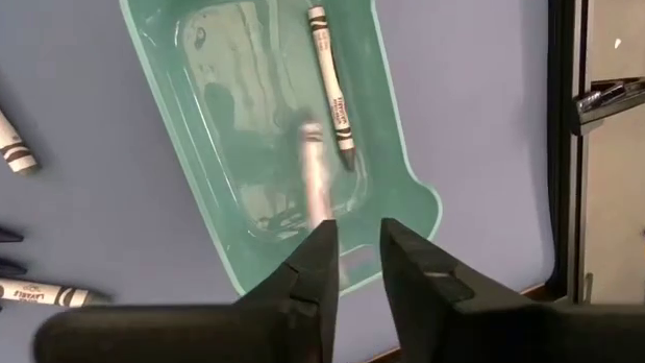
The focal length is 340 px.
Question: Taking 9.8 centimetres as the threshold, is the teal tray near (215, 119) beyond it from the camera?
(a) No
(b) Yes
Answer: (b) Yes

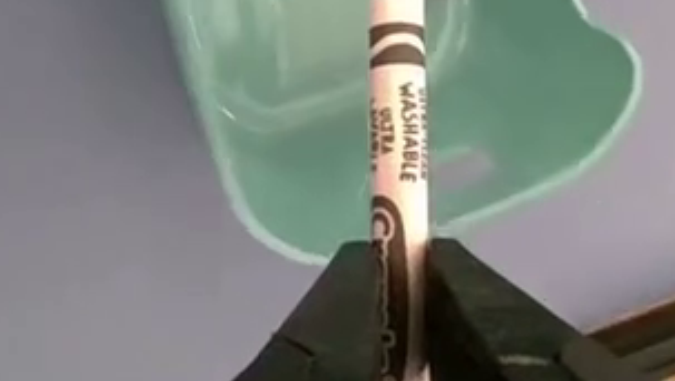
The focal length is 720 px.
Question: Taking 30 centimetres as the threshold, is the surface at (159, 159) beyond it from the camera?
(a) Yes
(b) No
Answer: (b) No

